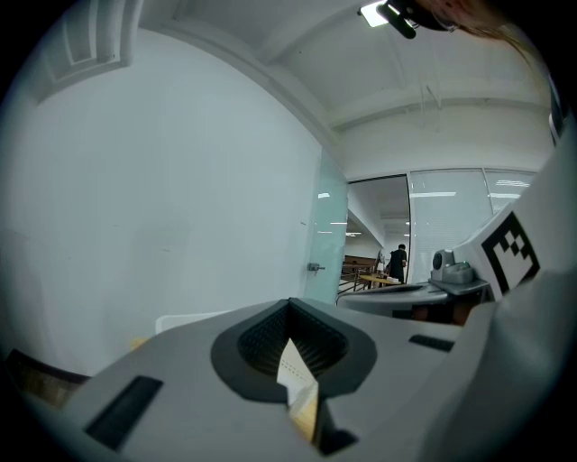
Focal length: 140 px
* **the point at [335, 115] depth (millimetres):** 1855
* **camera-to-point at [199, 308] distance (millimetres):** 671
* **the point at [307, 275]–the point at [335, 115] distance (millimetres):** 2562
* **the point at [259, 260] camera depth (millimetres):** 989
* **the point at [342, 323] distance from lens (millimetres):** 61
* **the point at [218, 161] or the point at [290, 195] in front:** point at [218, 161]
